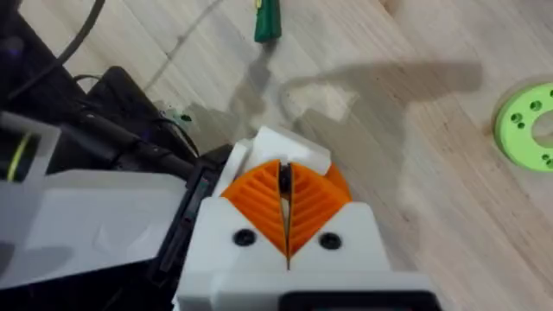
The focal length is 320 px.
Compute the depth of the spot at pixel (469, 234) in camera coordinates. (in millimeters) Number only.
365
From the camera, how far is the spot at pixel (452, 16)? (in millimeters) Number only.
322
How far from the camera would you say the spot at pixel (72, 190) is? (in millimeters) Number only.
150
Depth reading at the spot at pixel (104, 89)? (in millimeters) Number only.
416
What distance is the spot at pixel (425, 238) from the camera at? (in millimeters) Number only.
378
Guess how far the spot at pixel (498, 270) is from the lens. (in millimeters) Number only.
367
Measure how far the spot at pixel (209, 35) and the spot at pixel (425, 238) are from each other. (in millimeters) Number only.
357
